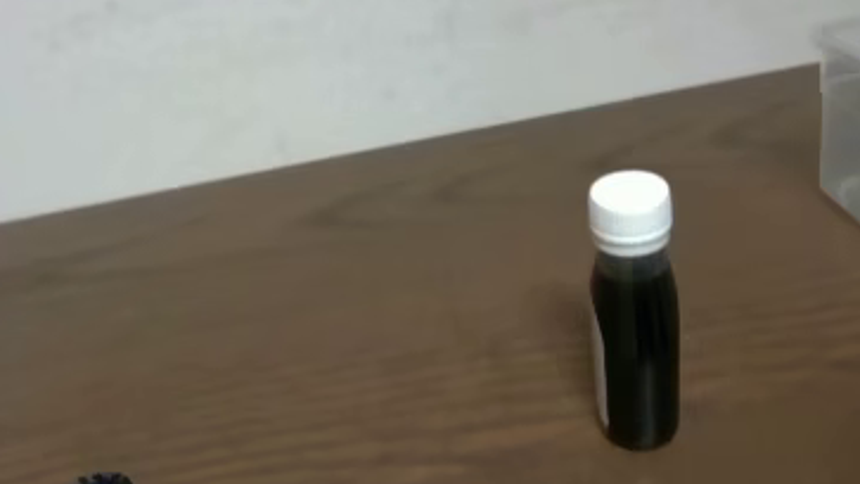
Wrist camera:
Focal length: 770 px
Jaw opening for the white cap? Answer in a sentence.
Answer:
My estimate is 1.2 in.
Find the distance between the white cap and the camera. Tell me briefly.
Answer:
About 11.0 in from the camera.
